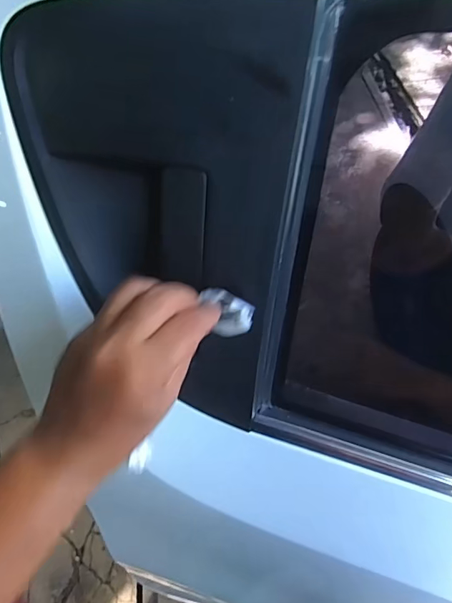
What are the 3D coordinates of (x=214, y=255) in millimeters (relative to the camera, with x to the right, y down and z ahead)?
(-8, -33, 339)

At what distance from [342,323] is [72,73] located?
1.87m

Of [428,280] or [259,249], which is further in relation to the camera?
[428,280]

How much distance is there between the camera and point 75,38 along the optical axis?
30.5cm

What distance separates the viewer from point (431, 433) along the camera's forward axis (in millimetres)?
416

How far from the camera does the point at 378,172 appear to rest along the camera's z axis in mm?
2413

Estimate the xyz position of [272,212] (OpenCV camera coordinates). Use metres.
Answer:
(0.031, -0.059, 0.313)

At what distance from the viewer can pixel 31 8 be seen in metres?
0.30

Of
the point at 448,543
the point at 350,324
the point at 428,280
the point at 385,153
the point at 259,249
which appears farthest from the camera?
the point at 385,153

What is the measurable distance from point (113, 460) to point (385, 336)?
1.54m

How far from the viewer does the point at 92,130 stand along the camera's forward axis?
326 millimetres

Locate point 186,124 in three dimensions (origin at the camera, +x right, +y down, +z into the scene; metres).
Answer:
(-0.026, -0.116, 0.308)

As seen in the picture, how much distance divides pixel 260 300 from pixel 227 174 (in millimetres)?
92

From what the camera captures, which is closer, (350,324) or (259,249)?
(259,249)

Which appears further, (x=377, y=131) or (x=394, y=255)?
(x=377, y=131)

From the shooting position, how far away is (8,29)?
305mm

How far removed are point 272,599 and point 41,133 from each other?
125.4cm

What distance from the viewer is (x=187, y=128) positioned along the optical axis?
0.31 meters

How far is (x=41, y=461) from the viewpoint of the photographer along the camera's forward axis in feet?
0.95

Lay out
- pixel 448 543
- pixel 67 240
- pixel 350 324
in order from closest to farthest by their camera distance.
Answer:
pixel 67 240
pixel 448 543
pixel 350 324

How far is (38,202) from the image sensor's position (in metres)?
0.35

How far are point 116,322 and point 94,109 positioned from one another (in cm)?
15.0

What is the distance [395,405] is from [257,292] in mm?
339
